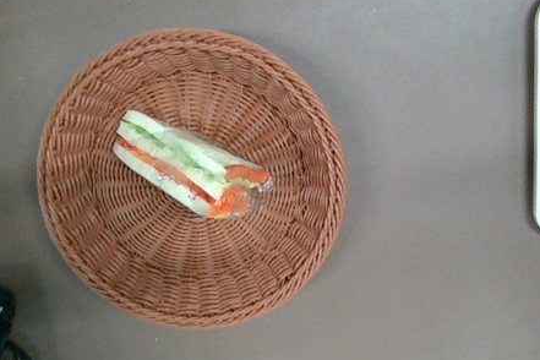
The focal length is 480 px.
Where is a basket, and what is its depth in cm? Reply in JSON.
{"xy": [299, 262], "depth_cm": 49.2}
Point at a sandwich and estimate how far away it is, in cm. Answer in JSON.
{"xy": [190, 163], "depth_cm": 39.9}
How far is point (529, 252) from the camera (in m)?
0.548
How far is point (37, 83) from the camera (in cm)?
47.7
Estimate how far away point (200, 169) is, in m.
0.393
